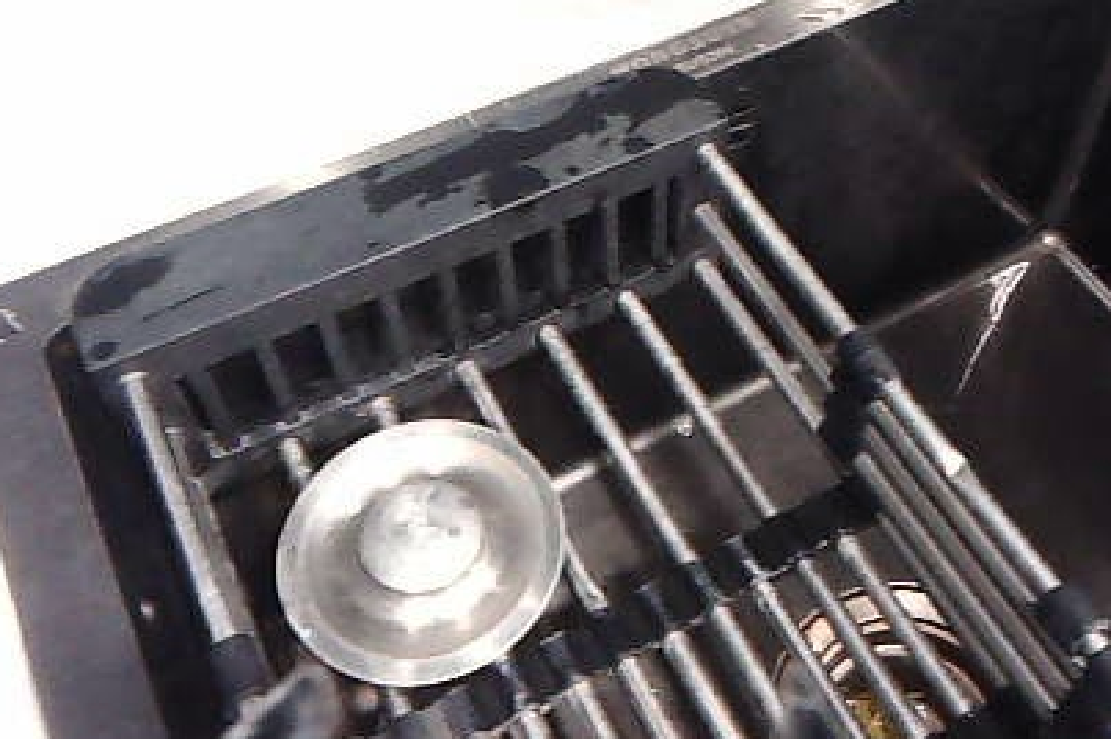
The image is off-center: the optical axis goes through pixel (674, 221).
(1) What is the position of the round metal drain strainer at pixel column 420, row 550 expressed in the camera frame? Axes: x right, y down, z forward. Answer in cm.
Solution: (-7.6, 9.8, 37.4)
